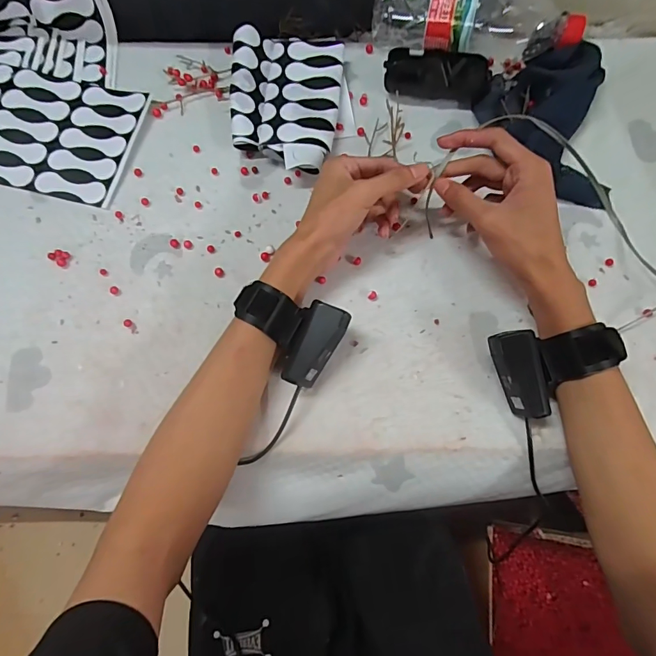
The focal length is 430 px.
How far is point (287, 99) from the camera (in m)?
0.451
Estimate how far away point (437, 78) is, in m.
0.462
